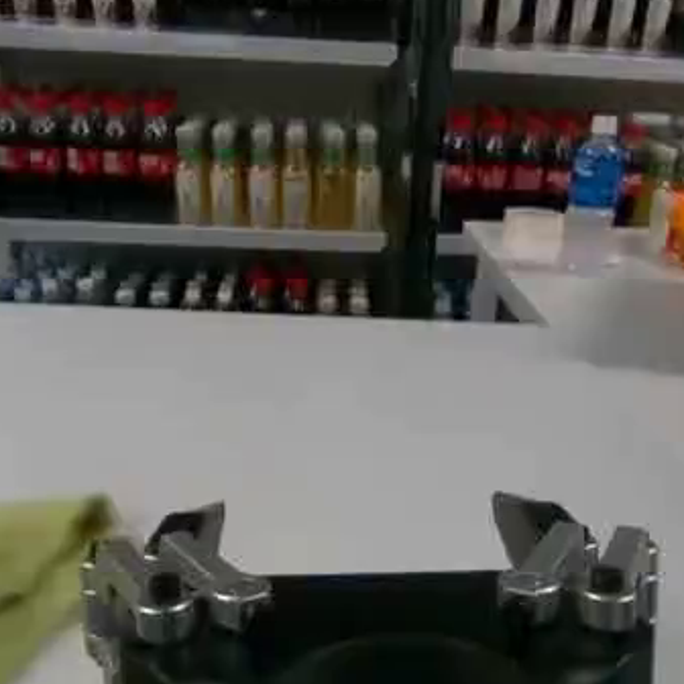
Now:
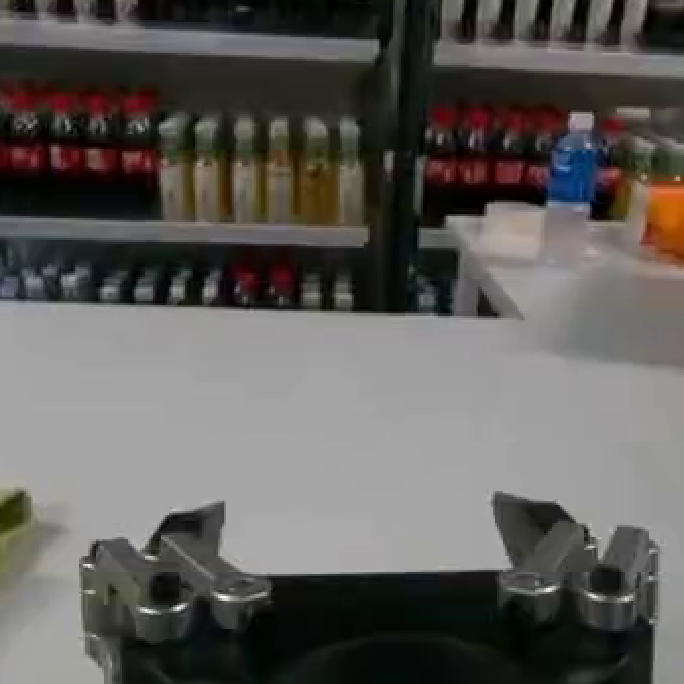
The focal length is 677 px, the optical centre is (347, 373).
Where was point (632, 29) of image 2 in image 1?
[654, 33]
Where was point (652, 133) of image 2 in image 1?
[674, 138]
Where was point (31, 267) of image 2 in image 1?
[47, 270]
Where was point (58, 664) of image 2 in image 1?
[70, 680]
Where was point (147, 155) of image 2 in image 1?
[164, 159]
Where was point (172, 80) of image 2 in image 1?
[189, 84]
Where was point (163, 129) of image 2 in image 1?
[180, 132]
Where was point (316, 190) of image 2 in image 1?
[333, 194]
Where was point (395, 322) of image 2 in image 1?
[411, 327]
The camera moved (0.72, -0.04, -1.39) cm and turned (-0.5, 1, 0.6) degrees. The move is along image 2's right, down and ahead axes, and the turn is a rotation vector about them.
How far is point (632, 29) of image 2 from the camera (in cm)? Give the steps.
Match in image 1: (654, 33)
Lens distortion: small
Corrected for the turn = (654, 33) rotated by (0.5, -1, -0.6) degrees = (638, 25)
Shift in x = 638 - 632 = 6 px, too small to triangulate
Depth by eye: about 132.3 cm
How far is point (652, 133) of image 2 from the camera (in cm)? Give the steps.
Match in image 1: (674, 138)
Lens distortion: small
Corrected for the turn = (674, 138) rotated by (0.5, -1, -0.6) degrees = (658, 130)
Shift in x = 658 - 652 = 6 px, too small to triangulate
Depth by eye: about 143.9 cm
